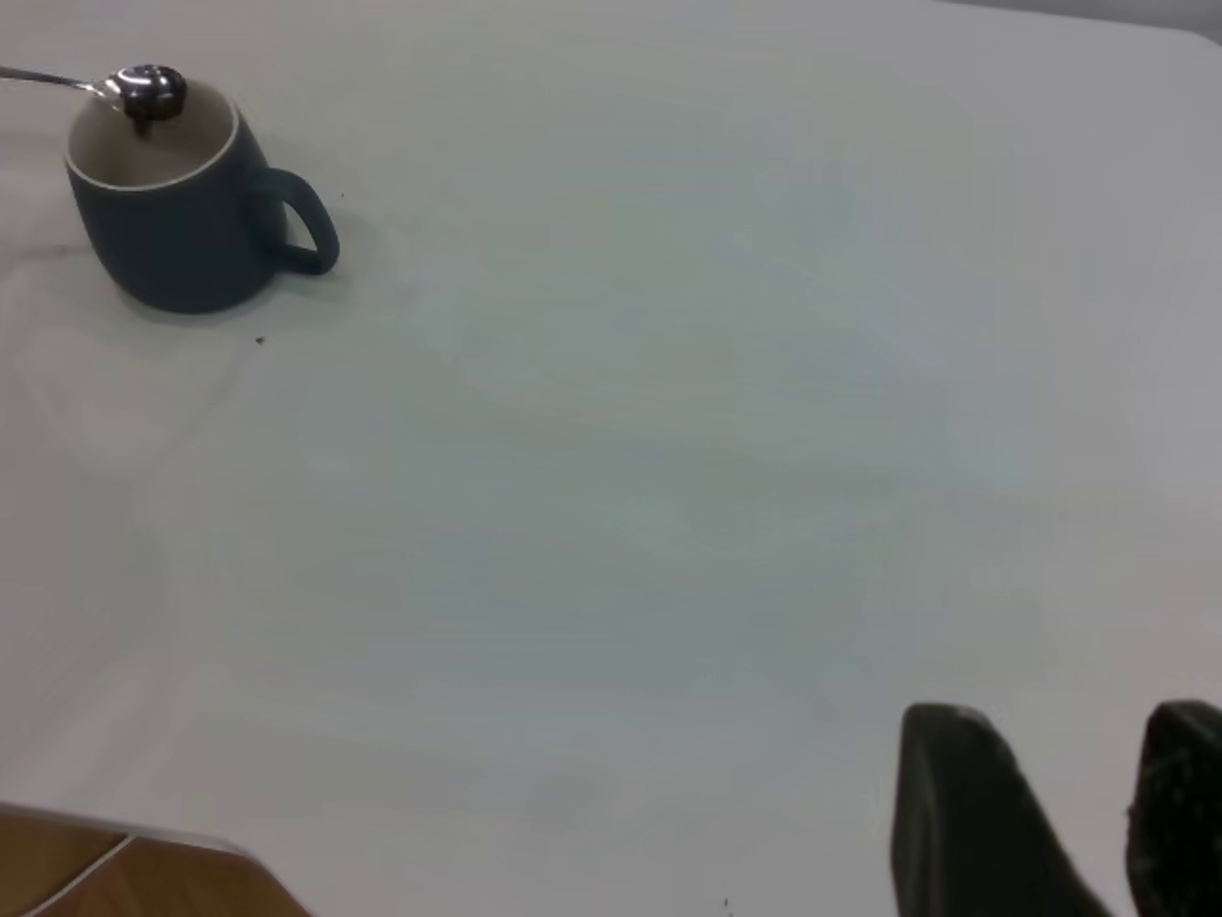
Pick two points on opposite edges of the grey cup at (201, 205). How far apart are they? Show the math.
Real span ≈ 8.9 cm
Opposite edges: (172, 120), (236, 304)
Span in the image = √((236 − 172)² + (304 − 120)²) = 195 px
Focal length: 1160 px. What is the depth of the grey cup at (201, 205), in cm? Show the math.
Depth = focal length × real span / span in the image = 1160 × 8.9 / 195 = 52.9 cm
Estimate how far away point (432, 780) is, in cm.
46.2
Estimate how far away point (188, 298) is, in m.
0.57
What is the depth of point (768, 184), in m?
0.63
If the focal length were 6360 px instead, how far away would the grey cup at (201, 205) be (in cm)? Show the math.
Depth = focal length × real span / span in the image = 6360 × 8.9 / 195 = 290.3 cm
